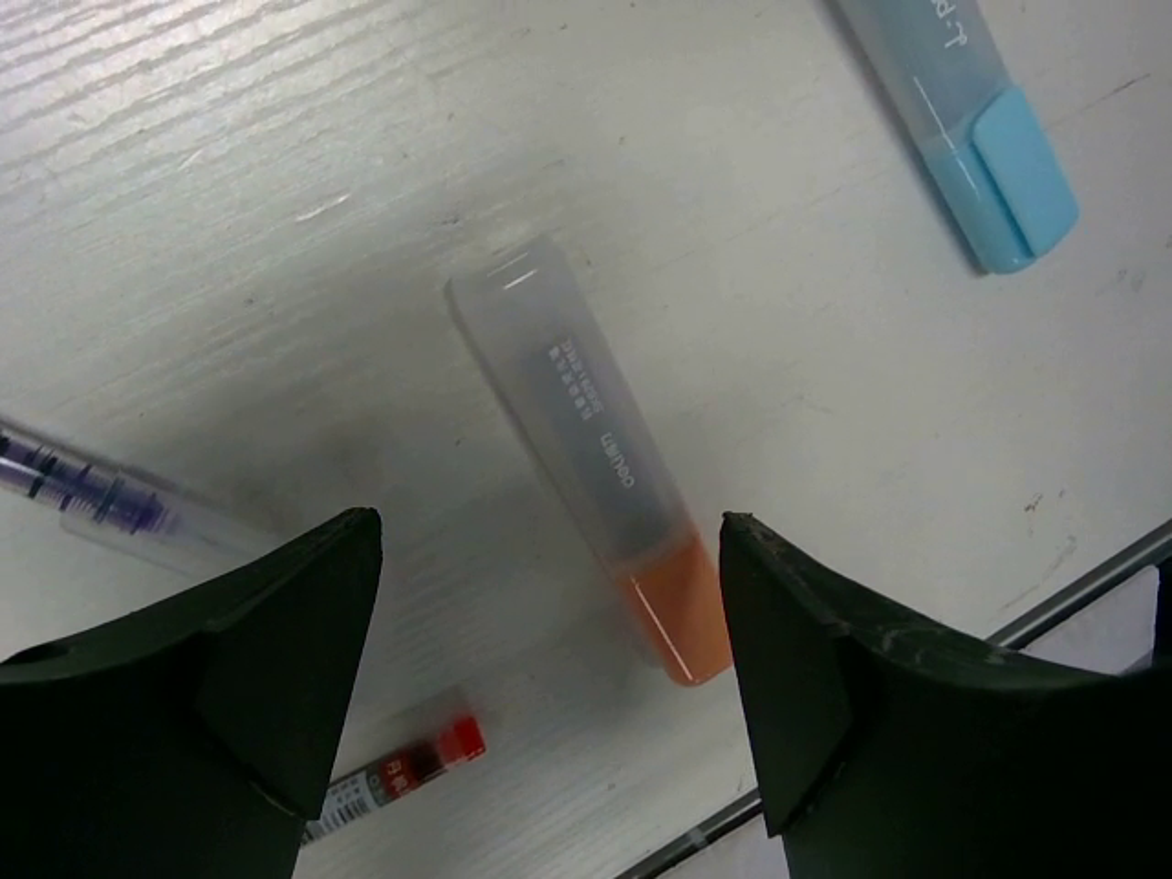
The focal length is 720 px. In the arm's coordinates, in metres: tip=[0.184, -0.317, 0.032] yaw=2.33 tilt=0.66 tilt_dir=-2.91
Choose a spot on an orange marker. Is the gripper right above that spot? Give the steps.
Orange marker: pixel (586, 467)
Going straight down, the gripper lands at: (520, 495)
Offset right in the picture ≈ 0.011 m
Offset up in the picture ≈ 0.009 m
Picture right, in the arm's axes = (cos(yaw), sin(yaw)) = (cos(2.33), sin(2.33)) = (-0.688, 0.725)
Picture up, in the arm's axes = (-sin(yaw), cos(yaw)) = (-0.725, -0.688)
Move = offset right × picture right + offset up × picture up = 0.011 × (-0.688, 0.725) + 0.009 × (-0.725, -0.688) = (-0.014, 0.002) m
Goal = tip + move = (0.184, -0.317) + (-0.014, 0.002) = (0.170, -0.315) m
Distance to move = √((-0.014)² + 0.002²) = 0.014 m
Lined up (within 0.02 m)? 0.014 < 0.02, so yes
